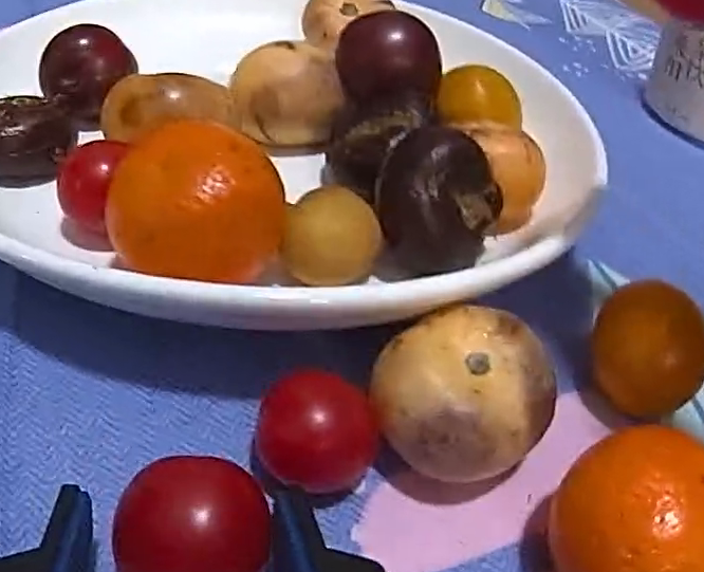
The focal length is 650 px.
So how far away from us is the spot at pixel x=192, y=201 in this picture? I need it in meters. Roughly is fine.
0.15 m.
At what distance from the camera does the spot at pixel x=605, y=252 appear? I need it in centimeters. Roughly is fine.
24 cm.
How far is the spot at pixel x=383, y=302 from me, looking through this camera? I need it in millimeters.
144 mm.
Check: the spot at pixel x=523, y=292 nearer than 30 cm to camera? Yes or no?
Yes.
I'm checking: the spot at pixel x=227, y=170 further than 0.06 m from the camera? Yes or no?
Yes.
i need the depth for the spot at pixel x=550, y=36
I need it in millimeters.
429 mm.
